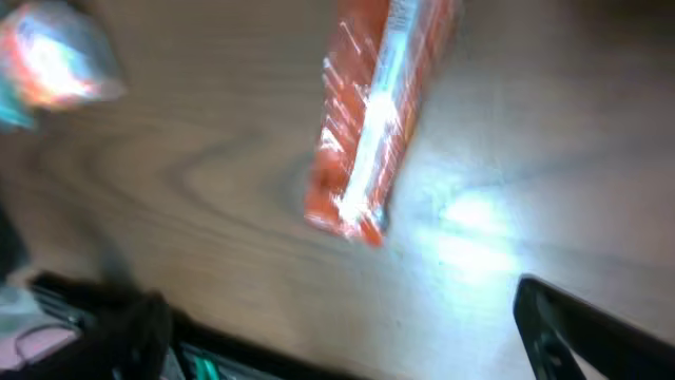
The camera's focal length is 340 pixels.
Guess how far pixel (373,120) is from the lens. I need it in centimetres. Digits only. 16.1
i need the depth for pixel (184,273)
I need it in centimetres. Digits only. 30.3
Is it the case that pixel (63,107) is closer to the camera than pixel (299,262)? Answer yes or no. no
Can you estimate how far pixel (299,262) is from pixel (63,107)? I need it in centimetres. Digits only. 23.0
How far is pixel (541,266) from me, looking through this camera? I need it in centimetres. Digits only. 16.1
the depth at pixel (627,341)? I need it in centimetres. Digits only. 6.2
